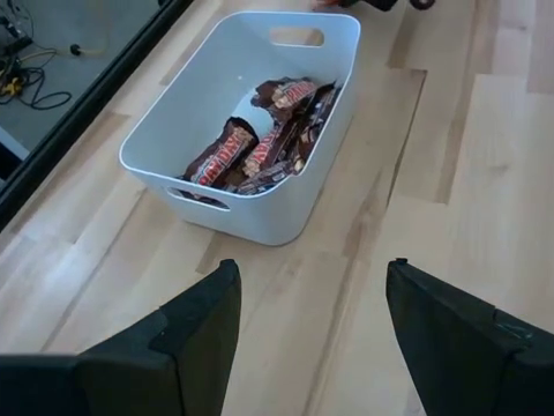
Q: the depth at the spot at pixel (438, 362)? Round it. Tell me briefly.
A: Its depth is about 8 centimeters.
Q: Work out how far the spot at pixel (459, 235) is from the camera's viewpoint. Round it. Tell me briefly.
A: It's 27 centimeters away.
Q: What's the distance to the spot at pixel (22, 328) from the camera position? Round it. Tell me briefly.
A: The depth is 31 centimeters.
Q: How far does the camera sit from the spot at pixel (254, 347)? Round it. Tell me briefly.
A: It's about 26 centimeters away.
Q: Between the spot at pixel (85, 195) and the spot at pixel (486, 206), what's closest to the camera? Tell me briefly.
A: Looks like the spot at pixel (486, 206).
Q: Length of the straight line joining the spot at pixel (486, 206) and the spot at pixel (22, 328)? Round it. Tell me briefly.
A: Close to 39 centimeters.
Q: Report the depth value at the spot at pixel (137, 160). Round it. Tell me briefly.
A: 29 centimeters or so.
